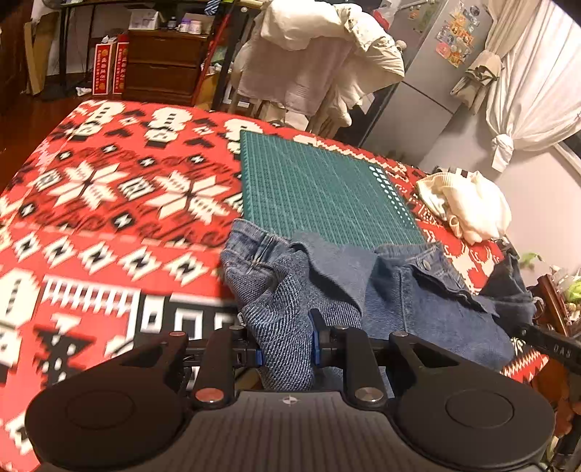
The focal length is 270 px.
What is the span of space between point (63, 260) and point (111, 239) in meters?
0.055

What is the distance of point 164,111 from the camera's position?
38.9 centimetres

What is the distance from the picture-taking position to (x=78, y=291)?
6.90 inches

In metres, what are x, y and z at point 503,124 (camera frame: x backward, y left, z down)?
(-1.042, -1.213, -0.734)

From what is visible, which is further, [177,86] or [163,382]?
[177,86]

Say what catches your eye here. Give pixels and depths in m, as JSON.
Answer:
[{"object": "red patterned blanket", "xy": [108, 218], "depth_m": 0.229}, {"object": "green cutting mat", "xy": [320, 189], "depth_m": 0.386}, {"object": "denim garment", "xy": [399, 291], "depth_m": 0.217}]

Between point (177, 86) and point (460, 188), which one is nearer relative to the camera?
point (460, 188)

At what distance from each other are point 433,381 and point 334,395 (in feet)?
0.091

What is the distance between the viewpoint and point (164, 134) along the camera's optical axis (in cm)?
34.7

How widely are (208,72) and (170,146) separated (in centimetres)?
129.8

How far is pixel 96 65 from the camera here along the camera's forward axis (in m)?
1.085

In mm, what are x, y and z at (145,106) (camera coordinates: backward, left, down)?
(-384, 262, -266)

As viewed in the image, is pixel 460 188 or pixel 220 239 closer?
pixel 220 239

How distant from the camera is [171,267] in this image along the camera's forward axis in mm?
227

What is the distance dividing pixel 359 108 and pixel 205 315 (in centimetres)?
168.3

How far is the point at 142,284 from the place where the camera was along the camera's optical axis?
20.5 centimetres

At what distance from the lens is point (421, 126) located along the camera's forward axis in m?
1.502

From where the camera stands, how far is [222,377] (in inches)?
2.69
